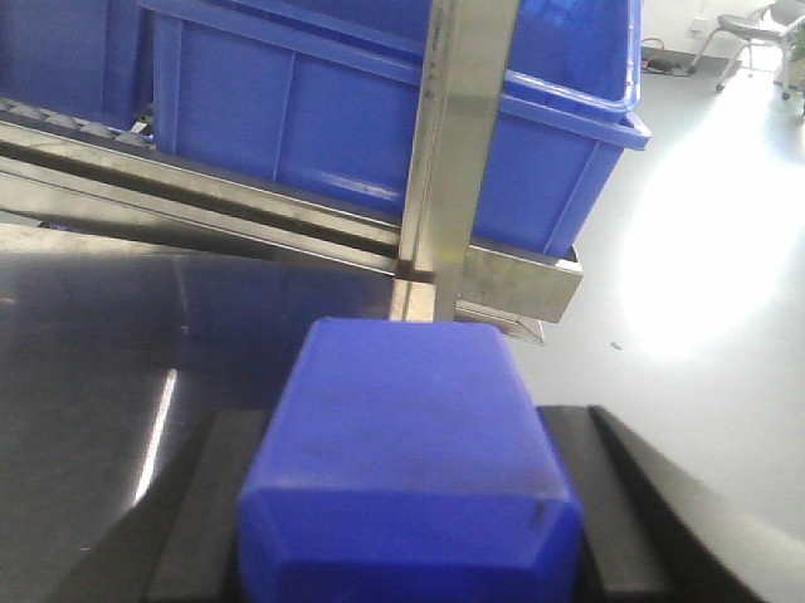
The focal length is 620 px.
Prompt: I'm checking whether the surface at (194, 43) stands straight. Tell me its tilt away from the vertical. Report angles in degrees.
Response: 0

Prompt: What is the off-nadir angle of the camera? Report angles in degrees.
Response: 55

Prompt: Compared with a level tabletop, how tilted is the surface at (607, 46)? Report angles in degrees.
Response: 82

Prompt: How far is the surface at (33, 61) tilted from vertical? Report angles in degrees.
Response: 1

